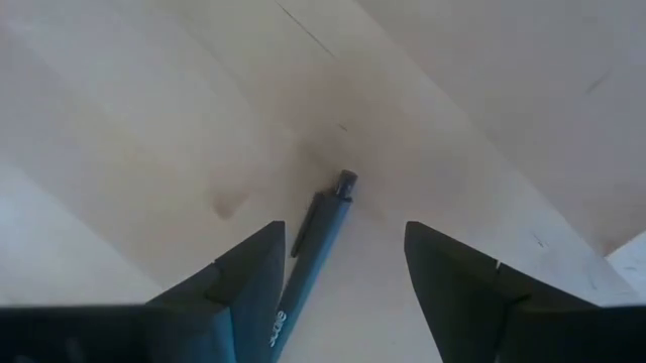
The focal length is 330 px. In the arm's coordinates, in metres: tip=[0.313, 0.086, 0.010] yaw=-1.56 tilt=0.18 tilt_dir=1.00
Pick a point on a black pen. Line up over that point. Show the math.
Black pen: at (318, 237)
Where the gripper would land: (357, 214)
Gap right in the image ~ -0.015 m
Gap up in the image ~ -0.008 m
Image right, in the arm's axes = (cos(yaw), sin(yaw)) = (cos(-1.56), sin(-1.56)) = (0.011, -1.000)
Image up, in the arm's axes = (-sin(yaw), cos(yaw)) = (1.000, 0.011)
Move = gap right * image right + gap up * image up = -0.015 * (0.011, -1.000) + (-0.008) * (1.000, 0.011) = (-0.008, 0.015) m
Goal = tip + move = (0.313, 0.086) + (-0.008, 0.015) = (0.305, 0.101) m
Length of the move = sqrt((-0.008)**2 + 0.015**2) = 0.017 m
Already lined up (within 0.02 m)? 0.017 < 0.02, so yes
